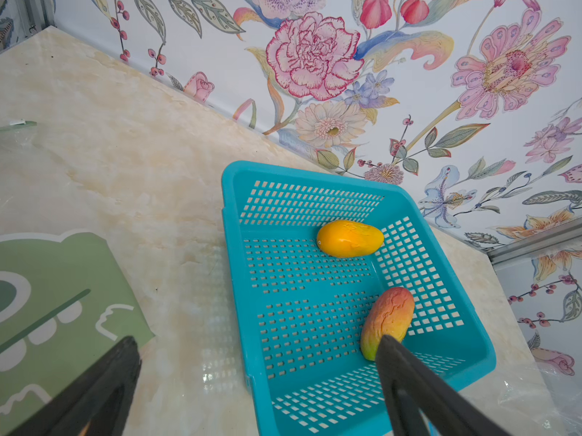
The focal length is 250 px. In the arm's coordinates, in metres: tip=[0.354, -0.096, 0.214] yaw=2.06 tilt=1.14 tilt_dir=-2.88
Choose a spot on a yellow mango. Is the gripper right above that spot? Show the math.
Yellow mango: at (345, 238)
Spot straight below the gripper: (170, 379)
Error right in the picture ≈ 0.214 m
Error up in the picture ≈ 0.173 m
Picture right, in the arm's axes = (cos(yaw), sin(yaw)) = (cos(2.06), sin(2.06)) = (-0.470, 0.883)
Picture up, in the arm's axes = (-sin(yaw), cos(yaw)) = (-0.883, -0.470)
Move = error right * picture right + error up * picture up = 0.214 * (-0.470, 0.883) + 0.173 * (-0.883, -0.470) = (-0.253, 0.108) m
Goal = tip + move = (0.354, -0.096) + (-0.253, 0.108) = (0.101, 0.012) m
Distance to move = sqrt((-0.253)^2 + 0.108^2) = 0.275 m
Lined up (within 0.02 m)? 0.275 >= 0.02, so no
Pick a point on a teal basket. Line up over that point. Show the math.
Teal basket: at (306, 295)
Spot straight below the gripper: (170, 379)
Error right in the picture ≈ 0.171 m
Error up in the picture ≈ 0.099 m
Picture right, in the arm's axes = (cos(yaw), sin(yaw)) = (cos(2.06), sin(2.06)) = (-0.470, 0.883)
Picture up, in the arm's axes = (-sin(yaw), cos(yaw)) = (-0.883, -0.470)
Move = error right * picture right + error up * picture up = 0.171 * (-0.470, 0.883) + 0.099 * (-0.883, -0.470) = (-0.168, 0.104) m
Goal = tip + move = (0.354, -0.096) + (-0.168, 0.104) = (0.186, 0.008) m
Distance to move = sqrt((-0.168)^2 + 0.104^2) = 0.198 m
Lined up before the move (within 0.02 m)? 0.198 >= 0.02, so no
